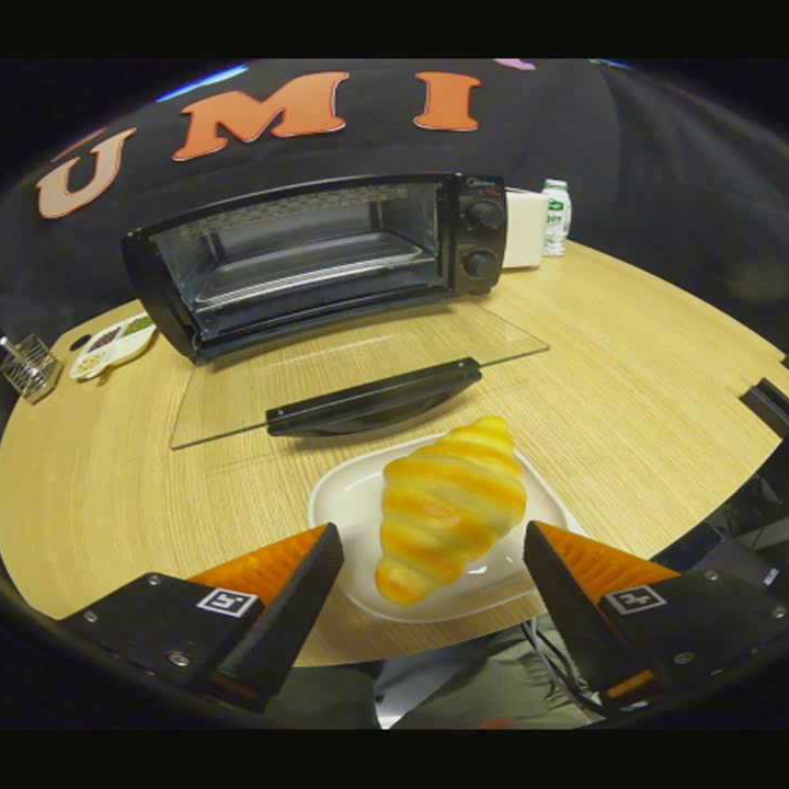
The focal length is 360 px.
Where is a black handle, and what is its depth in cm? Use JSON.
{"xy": [376, 401], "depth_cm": 23.2}
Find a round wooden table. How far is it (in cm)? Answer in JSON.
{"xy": [655, 374], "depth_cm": 31.0}
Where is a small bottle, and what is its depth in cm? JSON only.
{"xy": [556, 216], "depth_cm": 48.9}
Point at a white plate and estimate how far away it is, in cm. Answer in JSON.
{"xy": [349, 509], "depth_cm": 21.3}
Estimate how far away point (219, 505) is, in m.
0.22
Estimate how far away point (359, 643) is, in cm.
15.8
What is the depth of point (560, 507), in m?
0.20
